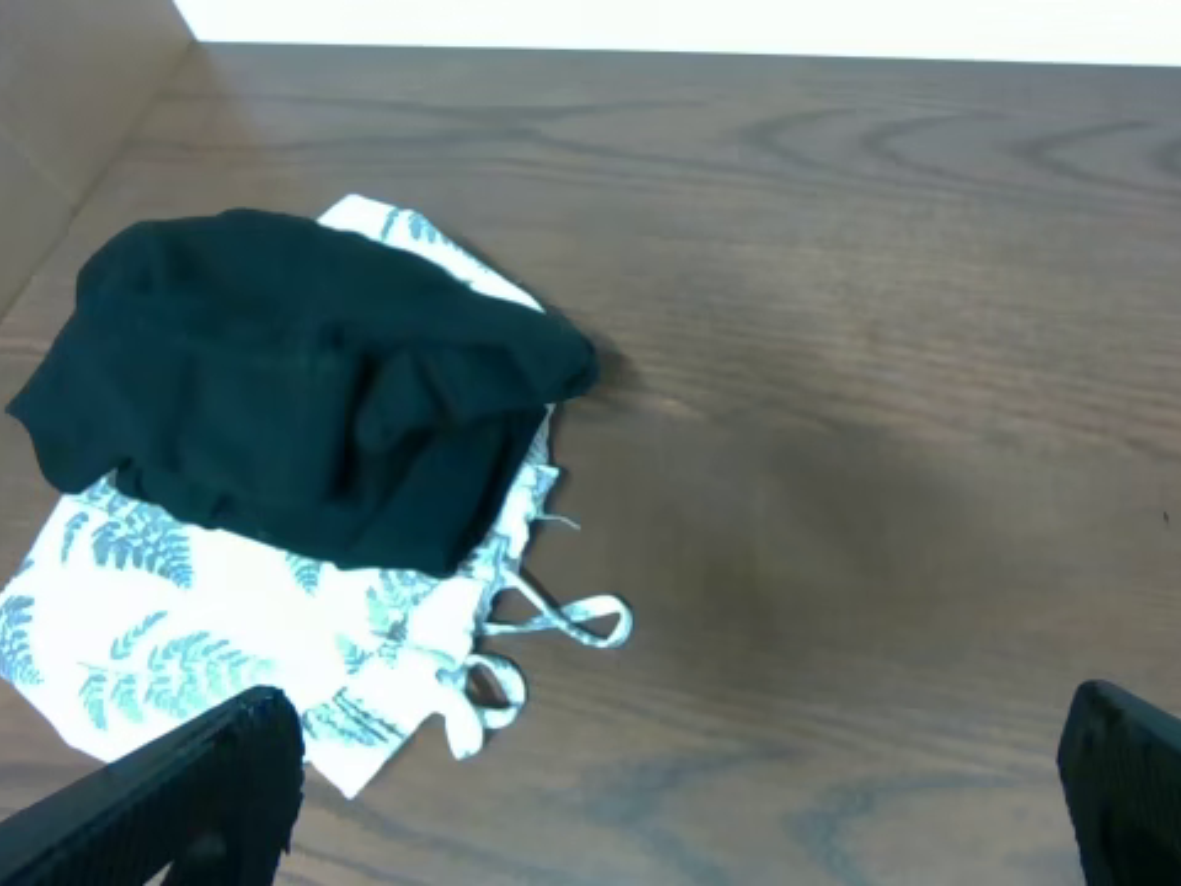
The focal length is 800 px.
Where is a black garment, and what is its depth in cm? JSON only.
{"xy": [306, 392], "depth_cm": 33.7}
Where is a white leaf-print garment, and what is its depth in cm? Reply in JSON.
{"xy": [153, 614], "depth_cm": 36.6}
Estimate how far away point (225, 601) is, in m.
0.373
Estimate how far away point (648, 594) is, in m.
0.432
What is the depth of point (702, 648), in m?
0.415
